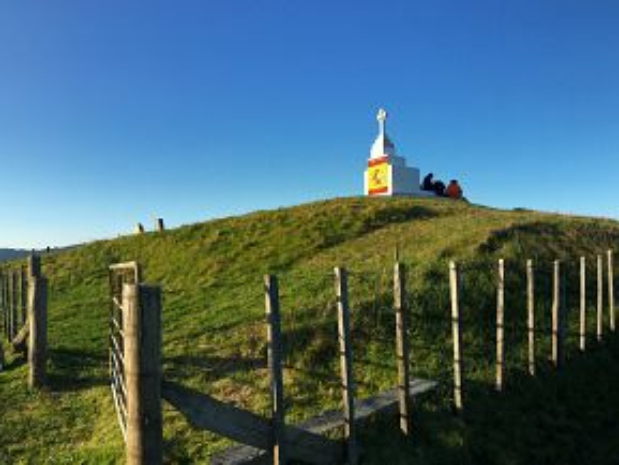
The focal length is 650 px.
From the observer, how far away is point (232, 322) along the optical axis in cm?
1747

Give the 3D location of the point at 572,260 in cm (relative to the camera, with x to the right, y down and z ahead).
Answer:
(982, 104, 2297)

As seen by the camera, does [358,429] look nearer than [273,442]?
No

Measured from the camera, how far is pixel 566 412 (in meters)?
11.0

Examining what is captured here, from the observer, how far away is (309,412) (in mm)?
10724

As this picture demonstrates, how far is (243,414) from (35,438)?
6.21m

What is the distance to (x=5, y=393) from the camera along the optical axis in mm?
14349

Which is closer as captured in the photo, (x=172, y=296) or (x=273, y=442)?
(x=273, y=442)

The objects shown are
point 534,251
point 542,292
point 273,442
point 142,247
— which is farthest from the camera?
point 142,247

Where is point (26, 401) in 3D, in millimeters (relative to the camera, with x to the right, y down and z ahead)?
(-5382, 3307, 13654)

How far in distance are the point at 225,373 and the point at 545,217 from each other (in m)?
25.7

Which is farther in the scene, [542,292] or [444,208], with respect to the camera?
[444,208]

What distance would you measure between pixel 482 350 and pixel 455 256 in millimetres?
8168

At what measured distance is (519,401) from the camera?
1111 cm

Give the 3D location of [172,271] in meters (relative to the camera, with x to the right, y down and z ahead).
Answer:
(-5.99, 1.76, 30.86)

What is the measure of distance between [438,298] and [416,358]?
380 centimetres

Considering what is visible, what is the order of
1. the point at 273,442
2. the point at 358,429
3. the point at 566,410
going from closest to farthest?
1. the point at 273,442
2. the point at 358,429
3. the point at 566,410

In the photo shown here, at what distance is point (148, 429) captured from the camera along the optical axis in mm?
6349

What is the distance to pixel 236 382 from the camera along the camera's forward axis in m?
12.6

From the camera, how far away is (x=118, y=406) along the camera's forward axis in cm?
1085

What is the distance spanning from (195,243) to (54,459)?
983 inches

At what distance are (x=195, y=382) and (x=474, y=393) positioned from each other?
5.41m

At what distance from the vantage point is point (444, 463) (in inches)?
350
